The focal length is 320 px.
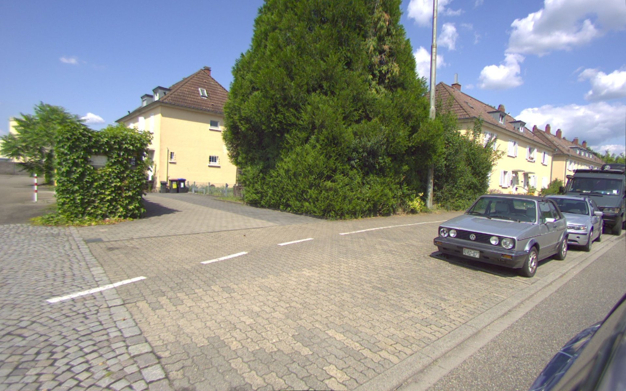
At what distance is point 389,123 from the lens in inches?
494

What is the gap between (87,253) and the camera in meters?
5.67

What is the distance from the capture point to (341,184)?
11.4 m

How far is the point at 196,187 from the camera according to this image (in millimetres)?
24658

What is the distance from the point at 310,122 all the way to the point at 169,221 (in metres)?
5.74

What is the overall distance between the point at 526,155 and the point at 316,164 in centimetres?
3018

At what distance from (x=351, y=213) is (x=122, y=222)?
23.7ft

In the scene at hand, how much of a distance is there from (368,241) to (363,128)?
5.57 metres

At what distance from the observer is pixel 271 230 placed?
870cm

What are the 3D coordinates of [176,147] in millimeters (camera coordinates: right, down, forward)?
(-10081, -3254, 24709)

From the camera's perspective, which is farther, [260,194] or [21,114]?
[21,114]

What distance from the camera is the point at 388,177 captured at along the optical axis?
42.3 feet

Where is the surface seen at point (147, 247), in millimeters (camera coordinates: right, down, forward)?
(-3164, 1053, 6334)

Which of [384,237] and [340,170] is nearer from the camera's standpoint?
[384,237]

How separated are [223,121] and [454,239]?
12014 millimetres

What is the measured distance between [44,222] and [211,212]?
4.97 metres

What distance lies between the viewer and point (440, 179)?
16934 mm

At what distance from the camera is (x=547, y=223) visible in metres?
6.29

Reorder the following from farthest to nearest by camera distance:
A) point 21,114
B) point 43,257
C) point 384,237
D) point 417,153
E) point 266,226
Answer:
point 21,114, point 417,153, point 266,226, point 384,237, point 43,257

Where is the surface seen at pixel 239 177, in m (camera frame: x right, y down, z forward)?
(-3.40, -0.67, 15.76)

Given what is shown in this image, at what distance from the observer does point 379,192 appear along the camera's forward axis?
1255 centimetres

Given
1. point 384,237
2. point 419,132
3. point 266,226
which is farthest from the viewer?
point 419,132

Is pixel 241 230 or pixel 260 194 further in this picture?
pixel 260 194
